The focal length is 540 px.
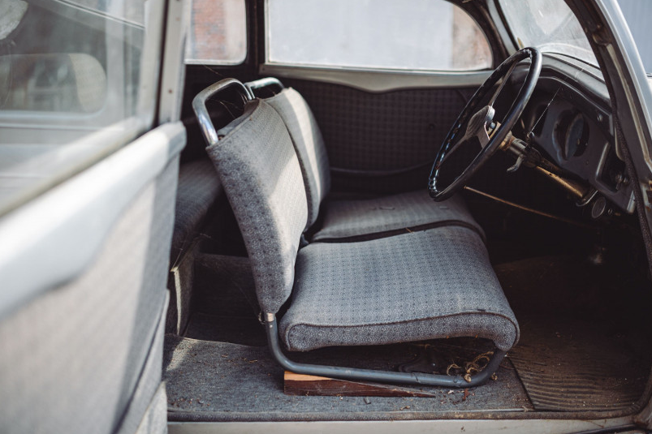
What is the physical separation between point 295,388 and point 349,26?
78.3 inches

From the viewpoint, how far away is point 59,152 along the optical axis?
0.73m

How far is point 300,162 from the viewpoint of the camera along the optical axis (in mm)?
1897

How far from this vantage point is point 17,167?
71 cm

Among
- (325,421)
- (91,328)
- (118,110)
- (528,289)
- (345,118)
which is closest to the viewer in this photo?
(91,328)

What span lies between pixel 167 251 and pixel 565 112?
4.50 feet

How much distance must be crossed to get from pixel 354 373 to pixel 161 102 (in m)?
0.82

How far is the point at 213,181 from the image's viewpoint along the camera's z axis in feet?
7.41

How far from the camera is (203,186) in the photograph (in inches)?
84.2

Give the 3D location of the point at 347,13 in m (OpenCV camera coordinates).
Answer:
(0.11, -1.09, 2.87)

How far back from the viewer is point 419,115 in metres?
2.59

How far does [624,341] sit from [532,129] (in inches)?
29.1

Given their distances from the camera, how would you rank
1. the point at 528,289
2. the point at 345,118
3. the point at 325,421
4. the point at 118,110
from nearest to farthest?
the point at 118,110 < the point at 325,421 < the point at 528,289 < the point at 345,118

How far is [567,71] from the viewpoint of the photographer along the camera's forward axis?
1.66 m

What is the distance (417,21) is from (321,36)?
555 millimetres

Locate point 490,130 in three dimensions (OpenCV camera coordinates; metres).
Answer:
(0.49, -0.26, 1.61)

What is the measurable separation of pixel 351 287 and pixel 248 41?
1.65m

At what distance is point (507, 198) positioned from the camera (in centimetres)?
257

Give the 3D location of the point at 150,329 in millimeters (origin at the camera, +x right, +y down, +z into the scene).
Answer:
(-318, 204, 971)

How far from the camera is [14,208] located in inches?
22.7

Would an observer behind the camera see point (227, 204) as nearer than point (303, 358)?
No

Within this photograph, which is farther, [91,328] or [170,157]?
[170,157]

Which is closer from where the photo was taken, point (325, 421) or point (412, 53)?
point (325, 421)
